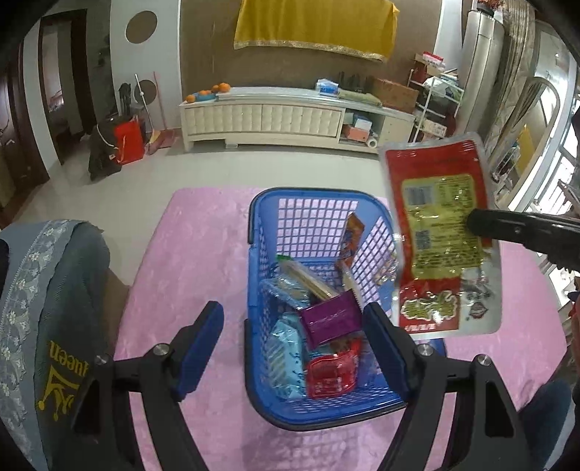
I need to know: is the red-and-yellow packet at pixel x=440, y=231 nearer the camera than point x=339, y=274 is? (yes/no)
yes
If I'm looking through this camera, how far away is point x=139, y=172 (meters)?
The depth is 1.256 m.
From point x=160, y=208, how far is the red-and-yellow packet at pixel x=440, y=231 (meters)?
It's about 1.201 m.
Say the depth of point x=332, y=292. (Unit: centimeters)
It's roughly 28.1 cm from the lens.
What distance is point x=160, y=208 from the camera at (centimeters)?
It's about 103.4 cm away.
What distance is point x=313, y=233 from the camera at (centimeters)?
32.7 cm.
